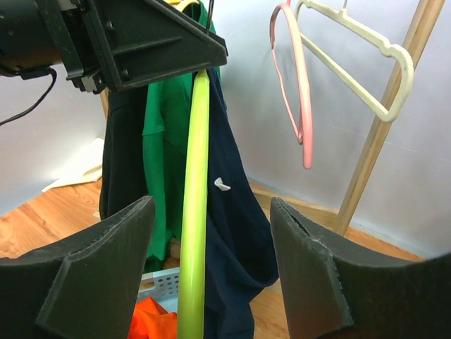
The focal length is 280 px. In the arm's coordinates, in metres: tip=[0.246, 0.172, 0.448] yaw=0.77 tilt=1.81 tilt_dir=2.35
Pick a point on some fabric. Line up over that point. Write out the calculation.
Fabric: pixel (152, 323)
Spot straight below the gripper: (211, 203)
Offset right in the image ≈ -0.088 m
Offset up in the image ≈ 0.077 m (measured in the arm's xy plane; from this camera angle, the point appears below the landing spot)
Image right, in the arm's axes = (cos(yaw), sin(yaw)) = (cos(0.77), sin(0.77)) = (0.718, 0.696)
Image up, in the arm's axes = (-sin(yaw), cos(yaw)) = (-0.696, 0.718)
Move = offset right × image right + offset up × image up = -0.088 × (0.718, 0.696) + 0.077 × (-0.696, 0.718) = (-0.117, -0.006) m
Target = tip + move = (0.246, 0.172) + (-0.117, -0.006) = (0.129, 0.166) m
Length of the move = √((-0.117)² + (-0.006)²) = 0.117 m
Lined up before the move (within 0.02 m)? 0.117 ≥ 0.02, so no
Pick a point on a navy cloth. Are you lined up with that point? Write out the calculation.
Navy cloth: pixel (242, 265)
Spot straight below the gripper: (211, 203)
Offset right in the image ≈ 0.031 m
Offset up in the image ≈ 0.073 m (measured in the arm's xy plane; from this camera angle, the point appears below the landing spot)
Image right, in the arm's axes = (cos(yaw), sin(yaw)) = (cos(0.77), sin(0.77)) = (0.718, 0.696)
Image up, in the arm's axes = (-sin(yaw), cos(yaw)) = (-0.696, 0.718)
Move = offset right × image right + offset up × image up = 0.031 × (0.718, 0.696) + 0.073 × (-0.696, 0.718) = (-0.029, 0.074) m
Target = tip + move = (0.246, 0.172) + (-0.029, 0.074) = (0.217, 0.246) m
Length of the move = √((-0.029)² + 0.074²) = 0.079 m
Lined up (within 0.02 m)? 0.079 ≥ 0.02, so no
